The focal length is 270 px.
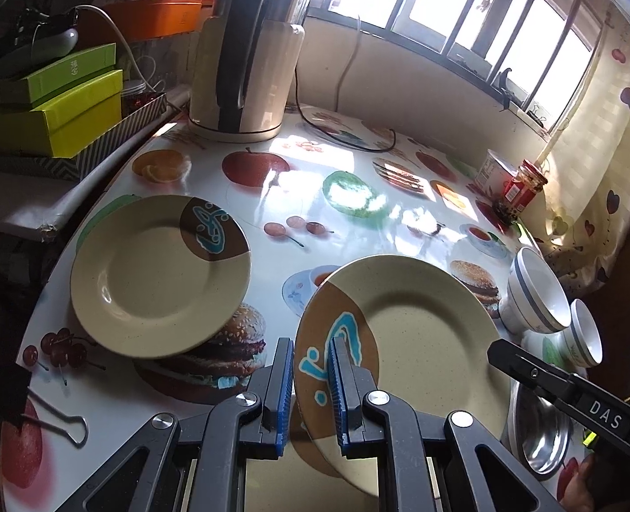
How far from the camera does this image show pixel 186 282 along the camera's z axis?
18.6 centimetres

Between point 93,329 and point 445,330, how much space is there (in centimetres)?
23.3

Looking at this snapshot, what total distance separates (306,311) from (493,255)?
14.27 inches

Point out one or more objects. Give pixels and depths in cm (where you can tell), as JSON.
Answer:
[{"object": "counter", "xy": [354, 210], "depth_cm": 30.9}, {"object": "steel bowl", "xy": [540, 431]}, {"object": "beige plate", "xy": [421, 342], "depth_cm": 14.8}]

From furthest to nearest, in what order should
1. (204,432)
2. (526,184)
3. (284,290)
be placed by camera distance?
(526,184), (284,290), (204,432)

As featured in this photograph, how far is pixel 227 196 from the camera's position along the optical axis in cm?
26.6

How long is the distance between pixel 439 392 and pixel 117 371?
0.208 metres

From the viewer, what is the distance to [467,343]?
15.3cm

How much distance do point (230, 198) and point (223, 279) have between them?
0.110 m

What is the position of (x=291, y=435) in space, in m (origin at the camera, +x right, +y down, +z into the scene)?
(-0.014, 0.112, 0.143)

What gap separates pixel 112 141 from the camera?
265 millimetres

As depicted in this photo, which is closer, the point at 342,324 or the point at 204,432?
the point at 204,432

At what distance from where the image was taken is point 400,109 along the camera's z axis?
0.551 m

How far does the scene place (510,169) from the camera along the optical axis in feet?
1.525

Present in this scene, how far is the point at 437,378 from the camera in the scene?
138 millimetres

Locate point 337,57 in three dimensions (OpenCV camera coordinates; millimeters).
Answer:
(51, -430, 474)

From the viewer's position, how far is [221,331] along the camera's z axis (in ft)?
0.588

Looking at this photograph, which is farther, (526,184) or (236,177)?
(526,184)
